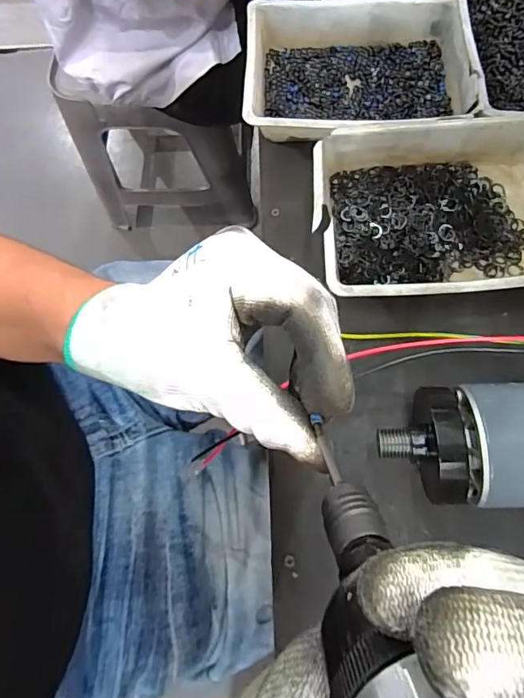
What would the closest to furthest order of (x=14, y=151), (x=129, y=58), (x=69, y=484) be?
(x=69, y=484) → (x=129, y=58) → (x=14, y=151)

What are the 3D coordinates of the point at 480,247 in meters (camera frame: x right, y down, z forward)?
(0.183, -0.087, 0.380)

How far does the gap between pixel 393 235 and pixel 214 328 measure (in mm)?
227

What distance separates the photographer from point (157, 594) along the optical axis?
48.3 cm

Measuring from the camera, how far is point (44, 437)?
0.403 metres

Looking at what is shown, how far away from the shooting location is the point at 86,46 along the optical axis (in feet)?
2.017

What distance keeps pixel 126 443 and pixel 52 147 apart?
1.253 m

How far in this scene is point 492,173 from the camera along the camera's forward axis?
1.283ft

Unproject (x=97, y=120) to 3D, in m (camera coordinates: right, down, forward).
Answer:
(-0.308, -0.428, 0.820)

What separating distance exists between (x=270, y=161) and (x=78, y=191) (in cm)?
120.7

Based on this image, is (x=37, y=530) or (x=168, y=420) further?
(x=168, y=420)

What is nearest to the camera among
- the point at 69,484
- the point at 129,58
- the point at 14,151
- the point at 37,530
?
the point at 37,530

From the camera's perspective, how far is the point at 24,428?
0.387 meters

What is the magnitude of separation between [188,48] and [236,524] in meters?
0.572

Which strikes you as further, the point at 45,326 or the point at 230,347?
the point at 45,326

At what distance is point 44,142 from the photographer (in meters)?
1.399

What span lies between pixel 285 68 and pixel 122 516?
0.448 metres

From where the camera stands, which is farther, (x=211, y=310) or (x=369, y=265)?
(x=369, y=265)

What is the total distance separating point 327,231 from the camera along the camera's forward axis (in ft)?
1.121

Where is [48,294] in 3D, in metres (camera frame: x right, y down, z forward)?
(-0.128, -0.037, 0.295)

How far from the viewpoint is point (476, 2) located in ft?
1.326

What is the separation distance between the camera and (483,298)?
38.0 centimetres

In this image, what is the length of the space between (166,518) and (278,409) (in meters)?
0.326
